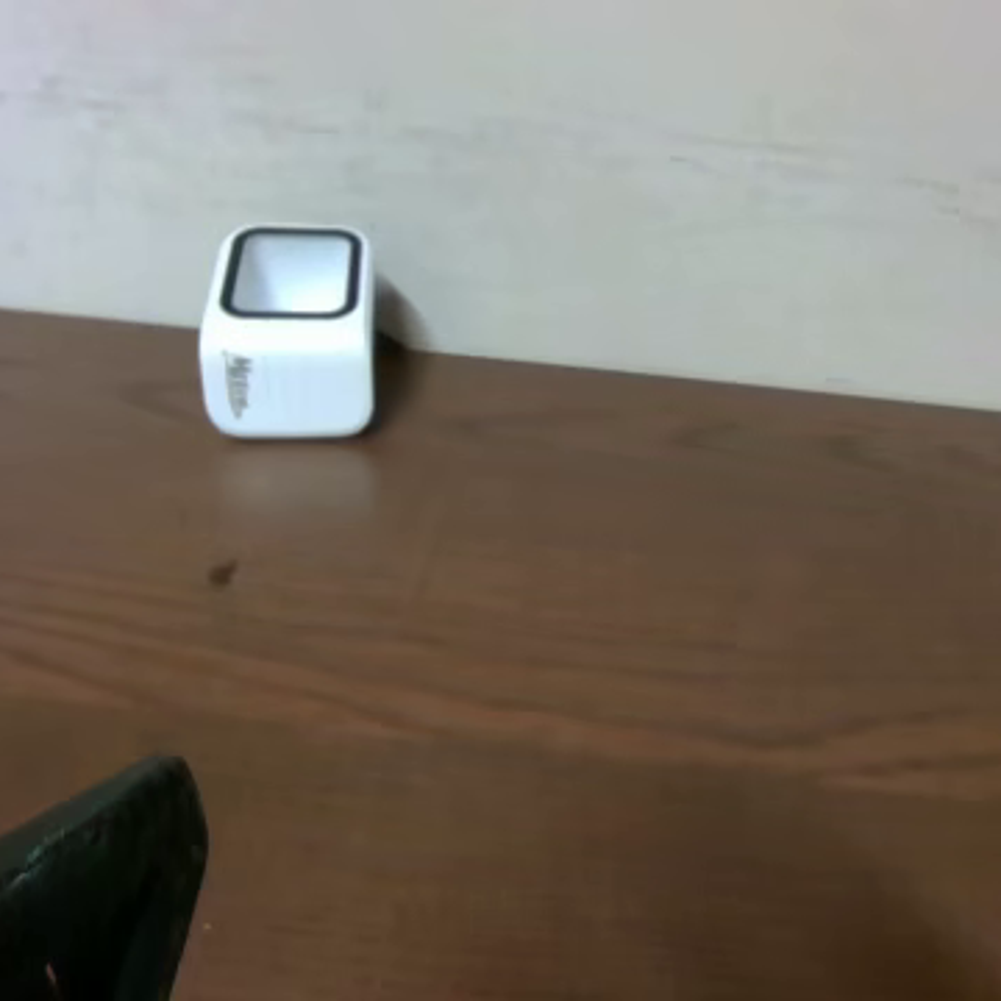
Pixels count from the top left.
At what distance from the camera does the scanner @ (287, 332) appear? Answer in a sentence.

The camera is separated from the scanner @ (287, 332) by 0.461 m.

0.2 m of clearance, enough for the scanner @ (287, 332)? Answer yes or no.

Yes.

